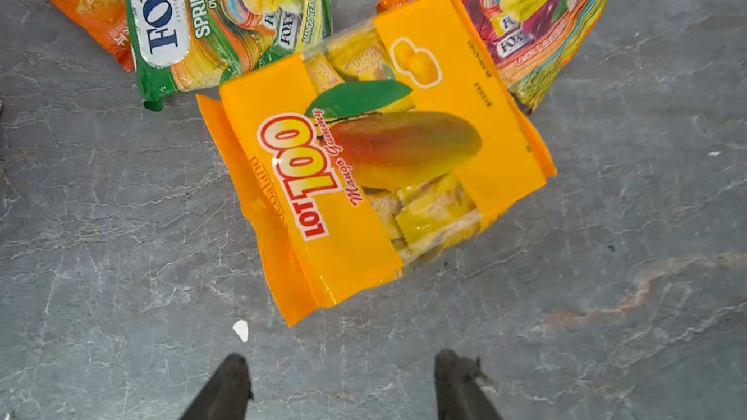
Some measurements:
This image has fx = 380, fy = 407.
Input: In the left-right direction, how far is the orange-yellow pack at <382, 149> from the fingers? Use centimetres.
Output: That's 2.7 centimetres to the right.
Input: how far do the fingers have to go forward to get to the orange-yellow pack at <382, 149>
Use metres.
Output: 0.133 metres forward.
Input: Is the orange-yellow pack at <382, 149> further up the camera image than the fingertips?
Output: Yes.
